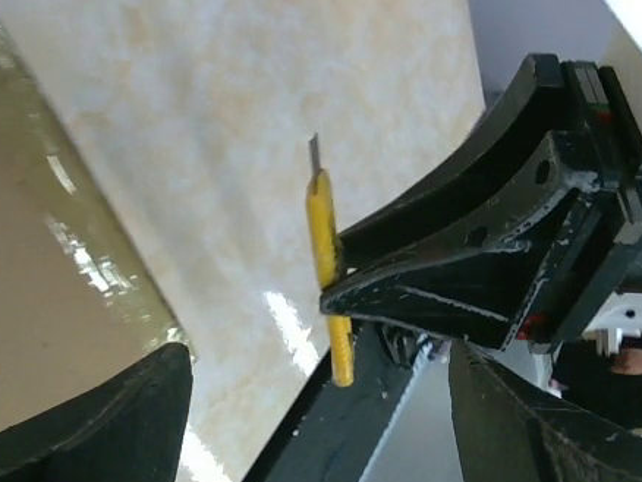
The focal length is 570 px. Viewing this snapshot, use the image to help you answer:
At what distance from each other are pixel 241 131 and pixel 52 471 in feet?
1.020

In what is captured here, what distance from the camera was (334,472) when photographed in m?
0.476

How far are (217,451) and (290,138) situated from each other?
0.219m

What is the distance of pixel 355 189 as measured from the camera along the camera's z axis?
1.585 feet

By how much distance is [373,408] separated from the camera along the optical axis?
522 millimetres

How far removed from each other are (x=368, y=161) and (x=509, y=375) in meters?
0.393

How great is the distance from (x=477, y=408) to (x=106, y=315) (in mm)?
188

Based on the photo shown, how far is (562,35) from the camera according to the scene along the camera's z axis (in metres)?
0.687

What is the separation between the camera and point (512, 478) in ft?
0.319

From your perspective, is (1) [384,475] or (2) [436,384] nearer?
(1) [384,475]

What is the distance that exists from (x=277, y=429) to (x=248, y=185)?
0.607 ft

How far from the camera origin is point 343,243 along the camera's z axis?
25.3 cm

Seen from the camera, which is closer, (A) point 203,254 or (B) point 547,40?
(A) point 203,254

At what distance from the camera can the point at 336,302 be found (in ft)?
0.789

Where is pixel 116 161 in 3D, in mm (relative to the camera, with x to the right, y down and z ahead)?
(-104, -40, 293)

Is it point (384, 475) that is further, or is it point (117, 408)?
point (384, 475)

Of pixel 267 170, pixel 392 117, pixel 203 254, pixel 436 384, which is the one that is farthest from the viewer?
pixel 436 384

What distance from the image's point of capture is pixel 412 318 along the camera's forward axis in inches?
9.62

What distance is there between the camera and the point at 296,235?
1.383 ft

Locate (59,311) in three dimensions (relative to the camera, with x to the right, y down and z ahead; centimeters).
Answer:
(-11.0, 2.9, 23.6)

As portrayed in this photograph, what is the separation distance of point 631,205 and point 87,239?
205 mm

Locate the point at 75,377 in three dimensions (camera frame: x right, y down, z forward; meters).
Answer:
(-0.107, 0.059, 0.243)

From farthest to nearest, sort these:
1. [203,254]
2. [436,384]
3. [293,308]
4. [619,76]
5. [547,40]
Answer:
[547,40] → [436,384] → [293,308] → [203,254] → [619,76]
